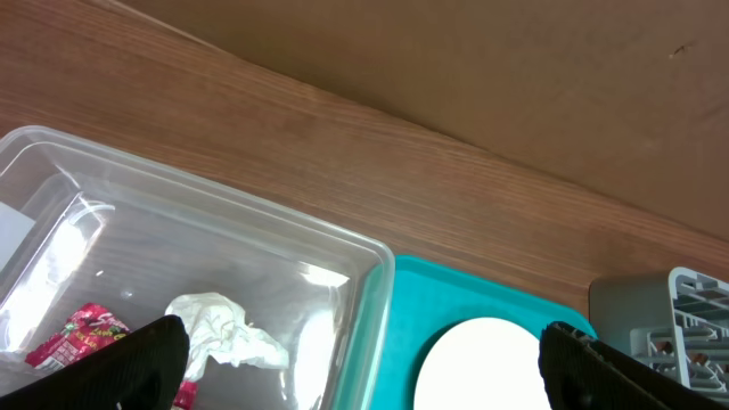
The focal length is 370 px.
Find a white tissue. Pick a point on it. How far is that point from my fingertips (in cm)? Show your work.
Where the fingertips would meet: pixel (362, 337), depth: about 9.5 cm
White tissue: pixel (223, 339), depth: about 31.3 cm
Ahead = object depth - fingertip depth = 31.3 - 9.5 = 21.8 cm
Right of the fingertips: about -12.0 cm
Down from the fingertips: about 8.0 cm
Distance = sqrt(ahead^2 + right^2 + down^2) = sqrt(21.8^2 + (-12.0)^2 + 8.0^2) = 26.1 cm
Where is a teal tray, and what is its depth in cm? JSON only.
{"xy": [441, 296], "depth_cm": 43.0}
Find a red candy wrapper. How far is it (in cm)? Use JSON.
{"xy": [95, 329], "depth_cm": 30.4}
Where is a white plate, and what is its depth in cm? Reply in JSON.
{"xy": [480, 370], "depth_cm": 41.0}
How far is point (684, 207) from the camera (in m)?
0.547
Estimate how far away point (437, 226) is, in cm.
46.8
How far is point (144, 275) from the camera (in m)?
0.352
